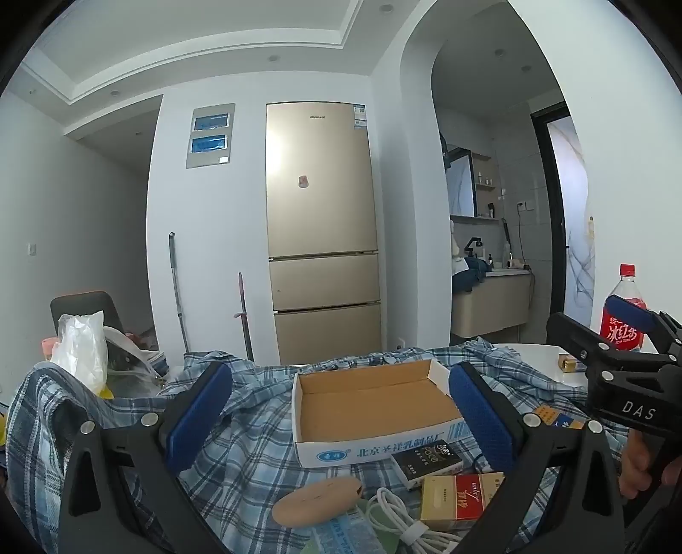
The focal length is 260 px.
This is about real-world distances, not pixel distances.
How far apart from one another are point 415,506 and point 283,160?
128.5 centimetres

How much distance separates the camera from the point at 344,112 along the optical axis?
3.750ft

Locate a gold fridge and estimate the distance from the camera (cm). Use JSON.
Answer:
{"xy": [322, 229], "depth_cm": 119.3}

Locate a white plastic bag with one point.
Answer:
(83, 350)

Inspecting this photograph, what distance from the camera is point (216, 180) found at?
4.926ft

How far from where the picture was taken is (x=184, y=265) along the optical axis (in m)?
1.518

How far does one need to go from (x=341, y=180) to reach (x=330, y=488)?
3.987 feet

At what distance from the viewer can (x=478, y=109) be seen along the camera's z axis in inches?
69.46

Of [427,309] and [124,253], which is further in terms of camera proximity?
[124,253]

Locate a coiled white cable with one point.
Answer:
(405, 517)

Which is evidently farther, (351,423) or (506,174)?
(506,174)

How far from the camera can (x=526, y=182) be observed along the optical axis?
167.6 centimetres

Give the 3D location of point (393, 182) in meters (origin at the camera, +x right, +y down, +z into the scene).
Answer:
(0.337, -0.675, 1.569)

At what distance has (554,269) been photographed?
1.535 m

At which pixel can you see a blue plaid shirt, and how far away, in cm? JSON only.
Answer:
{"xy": [239, 460], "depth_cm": 22.6}

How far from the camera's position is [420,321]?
144.5 centimetres

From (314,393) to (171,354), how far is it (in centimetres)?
166.5

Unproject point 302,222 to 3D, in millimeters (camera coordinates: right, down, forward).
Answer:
(-178, -298, 1171)

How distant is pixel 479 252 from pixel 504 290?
0.443 m

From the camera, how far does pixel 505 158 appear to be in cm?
184.2
